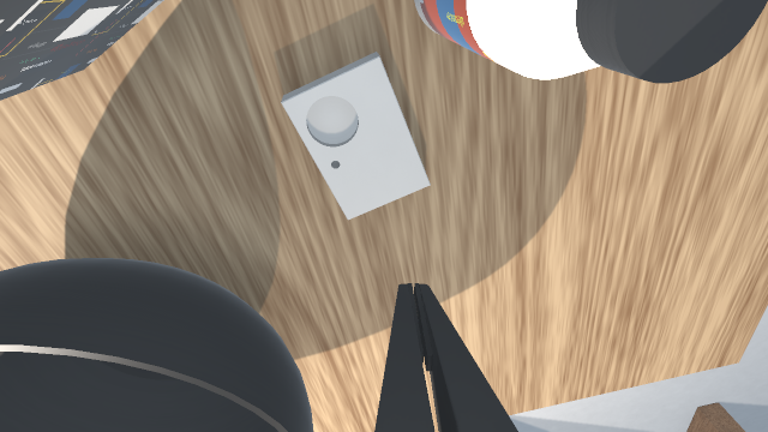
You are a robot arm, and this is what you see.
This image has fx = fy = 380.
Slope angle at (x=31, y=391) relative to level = 46°
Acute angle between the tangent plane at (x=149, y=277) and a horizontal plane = 69°
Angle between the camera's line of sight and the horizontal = 58°
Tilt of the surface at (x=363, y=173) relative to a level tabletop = 0°
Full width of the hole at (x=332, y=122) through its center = 2.8 cm
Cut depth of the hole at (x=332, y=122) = 0.4 cm
